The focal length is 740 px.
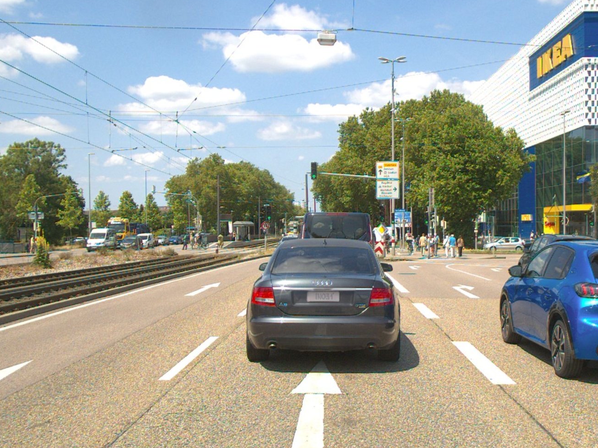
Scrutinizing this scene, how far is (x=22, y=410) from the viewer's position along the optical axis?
21.7 ft

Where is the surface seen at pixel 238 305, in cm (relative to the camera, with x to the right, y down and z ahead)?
(-128, 165, 1587)

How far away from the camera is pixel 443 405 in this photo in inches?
262

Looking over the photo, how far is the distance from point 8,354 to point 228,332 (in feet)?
10.4

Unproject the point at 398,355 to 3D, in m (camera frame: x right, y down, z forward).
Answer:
(1.17, 1.48, 8.67)

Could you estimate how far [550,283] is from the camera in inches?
339

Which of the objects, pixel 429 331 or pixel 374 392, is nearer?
pixel 374 392

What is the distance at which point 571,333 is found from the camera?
7.73 metres

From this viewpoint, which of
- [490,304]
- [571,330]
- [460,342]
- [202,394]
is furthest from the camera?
[490,304]

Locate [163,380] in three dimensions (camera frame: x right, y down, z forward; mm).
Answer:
(-1400, 1552, 7791)

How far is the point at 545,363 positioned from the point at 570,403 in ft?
6.85

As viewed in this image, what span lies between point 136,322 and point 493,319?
20.7 ft

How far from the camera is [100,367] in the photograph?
870cm

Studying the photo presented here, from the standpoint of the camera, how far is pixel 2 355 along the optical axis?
958 cm

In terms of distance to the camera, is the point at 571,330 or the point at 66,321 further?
the point at 66,321

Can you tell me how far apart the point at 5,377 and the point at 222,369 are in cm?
228

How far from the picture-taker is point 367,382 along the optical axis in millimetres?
7688

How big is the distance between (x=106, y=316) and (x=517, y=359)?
8019 mm

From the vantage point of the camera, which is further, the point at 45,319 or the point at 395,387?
the point at 45,319

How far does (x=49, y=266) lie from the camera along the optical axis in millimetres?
36175

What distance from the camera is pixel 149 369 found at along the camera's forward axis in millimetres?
8439

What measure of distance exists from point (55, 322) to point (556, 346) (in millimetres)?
8510

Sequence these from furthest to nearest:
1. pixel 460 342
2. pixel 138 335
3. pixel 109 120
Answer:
pixel 109 120
pixel 138 335
pixel 460 342
